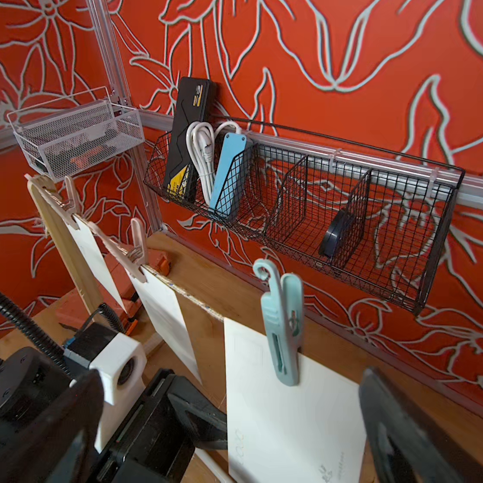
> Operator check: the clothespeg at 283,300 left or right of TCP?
Right, judging by the image.
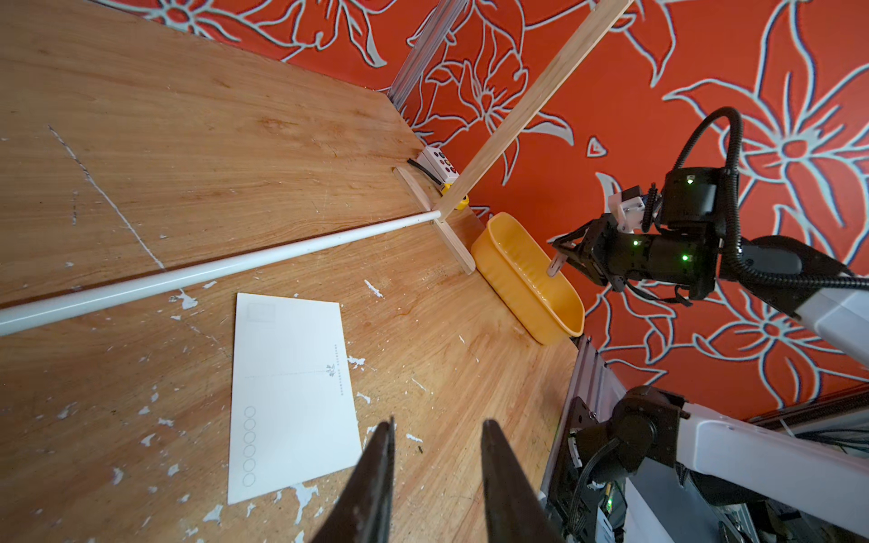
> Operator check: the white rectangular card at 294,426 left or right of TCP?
Left, judging by the image.
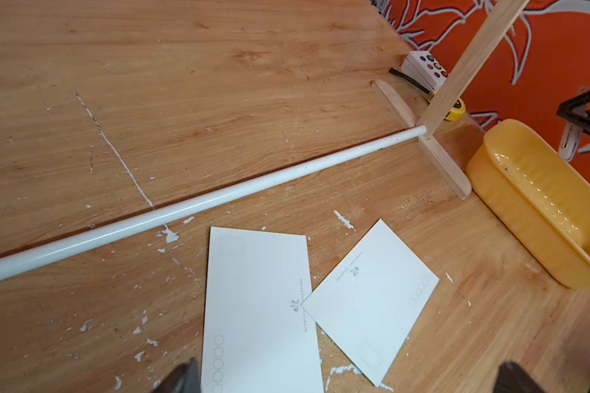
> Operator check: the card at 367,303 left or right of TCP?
Right, judging by the image.
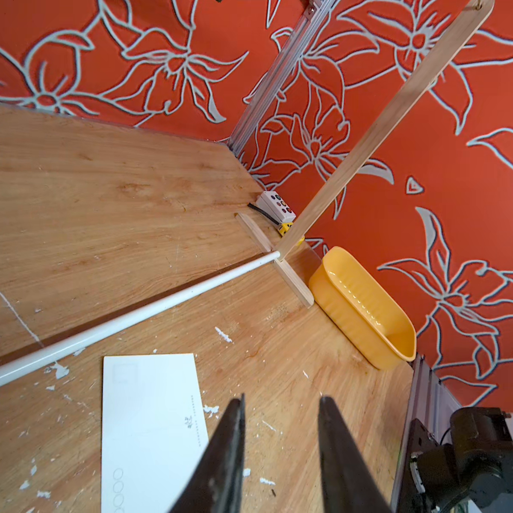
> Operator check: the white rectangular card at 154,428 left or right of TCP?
Left, judging by the image.
